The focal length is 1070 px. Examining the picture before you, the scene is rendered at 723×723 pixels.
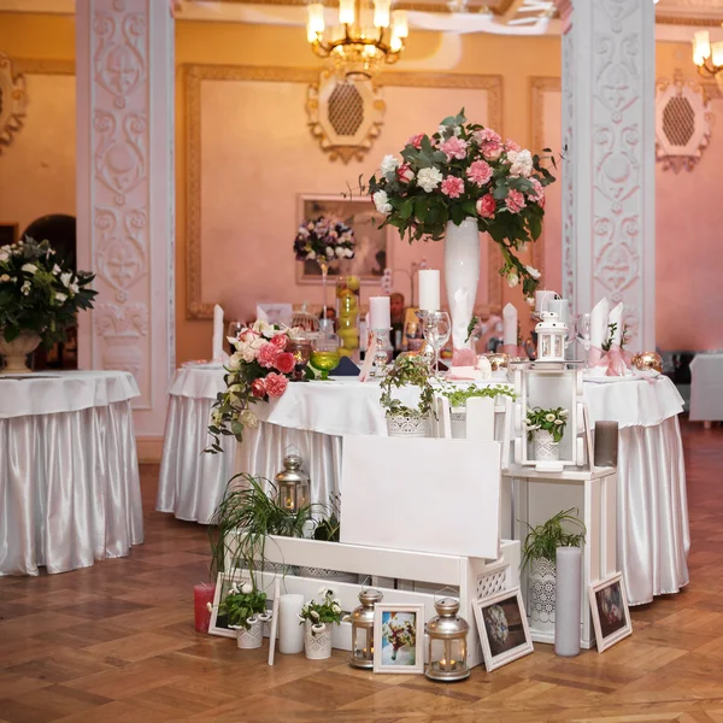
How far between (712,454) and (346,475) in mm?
5877

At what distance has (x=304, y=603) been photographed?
3383mm

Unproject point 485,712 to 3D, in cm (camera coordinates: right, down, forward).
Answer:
(32, 91, 278)

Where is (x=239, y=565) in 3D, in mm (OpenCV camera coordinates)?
(-407, 679, 3555)

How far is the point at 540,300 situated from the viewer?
4.38 m

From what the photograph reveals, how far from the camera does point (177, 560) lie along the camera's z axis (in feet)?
15.5

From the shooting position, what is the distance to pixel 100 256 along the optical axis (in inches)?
318

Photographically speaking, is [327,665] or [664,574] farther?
[664,574]

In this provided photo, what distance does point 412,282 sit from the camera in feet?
35.8

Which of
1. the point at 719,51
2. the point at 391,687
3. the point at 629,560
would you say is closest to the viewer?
the point at 391,687

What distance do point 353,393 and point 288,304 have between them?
6917mm

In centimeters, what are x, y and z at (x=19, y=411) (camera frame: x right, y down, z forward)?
(-138, 20, 433)

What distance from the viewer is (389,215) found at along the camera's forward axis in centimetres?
424

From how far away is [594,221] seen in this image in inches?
321

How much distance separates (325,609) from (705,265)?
9780 mm

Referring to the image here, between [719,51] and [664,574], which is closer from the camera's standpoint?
[664,574]

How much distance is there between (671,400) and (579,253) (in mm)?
4219

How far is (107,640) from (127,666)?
12.2 inches

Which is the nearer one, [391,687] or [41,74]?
[391,687]

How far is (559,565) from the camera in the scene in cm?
330

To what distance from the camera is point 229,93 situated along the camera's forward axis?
35.8 feet

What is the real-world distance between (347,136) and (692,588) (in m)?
7.78

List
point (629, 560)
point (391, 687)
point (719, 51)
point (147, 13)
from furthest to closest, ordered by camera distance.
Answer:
point (719, 51), point (147, 13), point (629, 560), point (391, 687)
